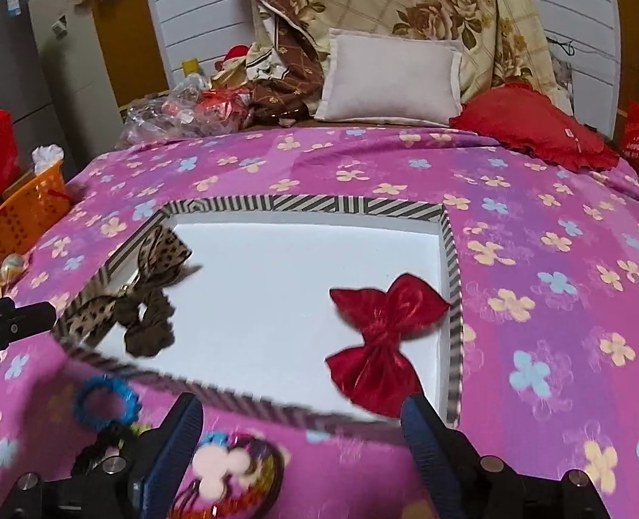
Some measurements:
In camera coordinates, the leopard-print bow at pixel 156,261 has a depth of 11.3 in.
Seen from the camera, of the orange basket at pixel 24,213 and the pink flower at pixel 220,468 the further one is the orange basket.
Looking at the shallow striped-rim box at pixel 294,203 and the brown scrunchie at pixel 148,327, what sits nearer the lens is the brown scrunchie.
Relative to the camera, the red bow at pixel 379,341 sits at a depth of 8.1 in.
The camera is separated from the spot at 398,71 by 32.7 in.
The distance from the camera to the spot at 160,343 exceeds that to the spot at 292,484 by 3.4 in.
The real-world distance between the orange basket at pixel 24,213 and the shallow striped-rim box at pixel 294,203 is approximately 22.7 in.
